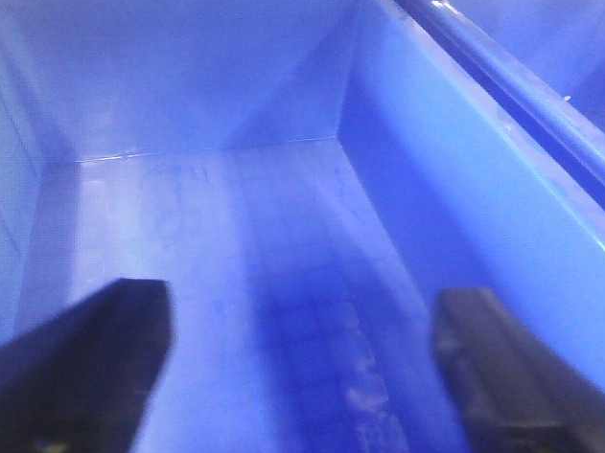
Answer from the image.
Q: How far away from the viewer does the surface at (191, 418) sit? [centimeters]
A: Somewhere near 31.3 centimeters.
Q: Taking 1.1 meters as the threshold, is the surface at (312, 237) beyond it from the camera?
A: No.
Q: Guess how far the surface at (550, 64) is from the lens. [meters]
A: 0.540 meters from the camera.
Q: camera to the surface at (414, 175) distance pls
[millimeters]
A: Looks like 373 millimeters.
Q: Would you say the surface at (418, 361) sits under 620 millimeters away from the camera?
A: Yes.
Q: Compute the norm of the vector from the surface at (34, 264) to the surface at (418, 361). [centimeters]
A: About 30.7 centimeters apart.
